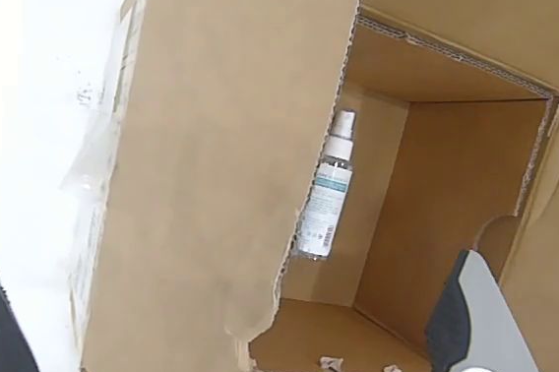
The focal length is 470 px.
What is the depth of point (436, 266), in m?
0.425
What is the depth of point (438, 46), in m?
0.297
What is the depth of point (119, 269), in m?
0.239
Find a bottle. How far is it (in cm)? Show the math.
Location: (319, 221)
Edges: (309, 257), (351, 109)
Span in pixels = √((351 − 309)² + (257 − 109)²) = 154 px
Real span ≈ 14.1 cm
Depth = focal length × real span ÷ span in pixels = 470 × 14.1 ÷ 154 = 43.0 cm
